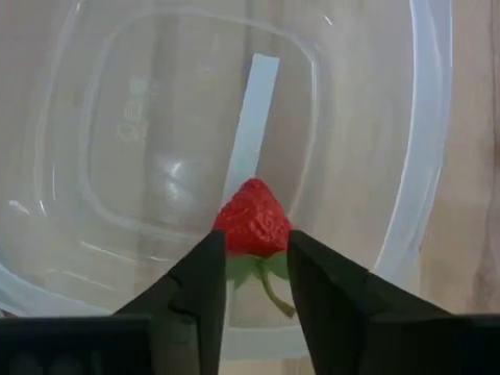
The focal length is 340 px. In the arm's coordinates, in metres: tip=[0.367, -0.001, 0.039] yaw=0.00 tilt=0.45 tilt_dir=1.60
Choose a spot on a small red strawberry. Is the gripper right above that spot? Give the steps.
Small red strawberry: pixel (253, 223)
Going straight down, the gripper lands at: (262, 242)
Error right in the image: about -0.003 m
Error up in the image: about 0.007 m
Image right, in the arm's axes = (cos(yaw), sin(yaw)) = (cos(0.00), sin(0.00)) = (1.000, 0.000)
Image up, in the arm's axes = (-sin(yaw), cos(yaw)) = (0.000, 1.000)
Move = error right * image right + error up * image up = -0.003 * (1.000, 0.000) + 0.007 * (0.000, 1.000) = (-0.003, 0.007) m
Goal = tip + move = (0.367, -0.001) + (-0.003, 0.007) = (0.364, 0.006) m
Length of the move = sqrt((-0.003)^2 + 0.007^2) = 0.008 m
Lined up (within 0.02 m)? 0.008 < 0.02, so yes
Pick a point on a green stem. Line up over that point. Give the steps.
Green stem: pixel (283, 306)
Going straight down, the gripper lands at: (262, 242)
Error right in the image: about 0.011 m
Error up in the image: about -0.031 m
Image right, in the arm's axes = (cos(yaw), sin(yaw)) = (cos(0.00), sin(0.00)) = (1.000, 0.000)
Image up, in the arm's axes = (-sin(yaw), cos(yaw)) = (0.000, 1.000)
Move = error right * image right + error up * image up = 0.011 * (1.000, 0.000) + (-0.031) * (0.000, 1.000) = (0.011, -0.031) m
Goal = tip + move = (0.367, -0.001) + (0.011, -0.031) = (0.378, -0.032) m
Length of the move = sqrt(0.011^2 + (-0.031)^2) = 0.033 m
Lined up already (within 0.02 m)? 0.033 >= 0.02, so no
